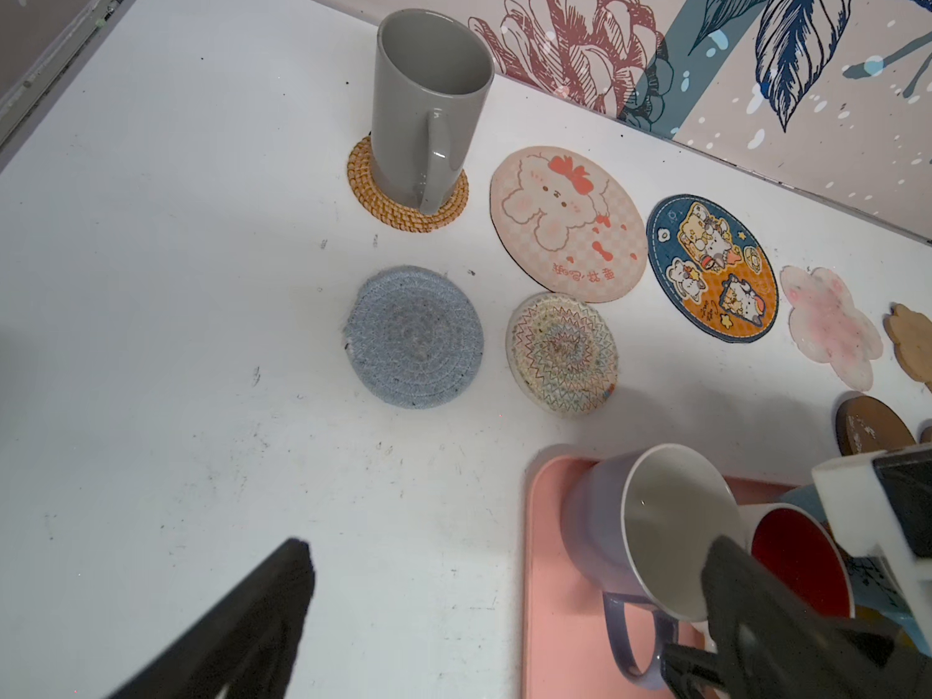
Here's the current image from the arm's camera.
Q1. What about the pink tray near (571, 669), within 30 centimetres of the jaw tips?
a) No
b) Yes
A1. b

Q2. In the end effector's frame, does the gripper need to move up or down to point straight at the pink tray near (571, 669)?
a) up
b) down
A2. b

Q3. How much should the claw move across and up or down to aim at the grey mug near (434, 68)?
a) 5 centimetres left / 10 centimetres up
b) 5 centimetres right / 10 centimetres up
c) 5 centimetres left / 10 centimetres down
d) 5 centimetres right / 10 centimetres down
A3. a

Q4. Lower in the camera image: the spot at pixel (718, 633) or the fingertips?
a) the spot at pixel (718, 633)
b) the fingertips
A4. a

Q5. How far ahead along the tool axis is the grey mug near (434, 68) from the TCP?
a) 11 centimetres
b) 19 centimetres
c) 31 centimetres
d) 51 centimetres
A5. c

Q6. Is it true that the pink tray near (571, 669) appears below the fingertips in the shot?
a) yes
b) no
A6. a

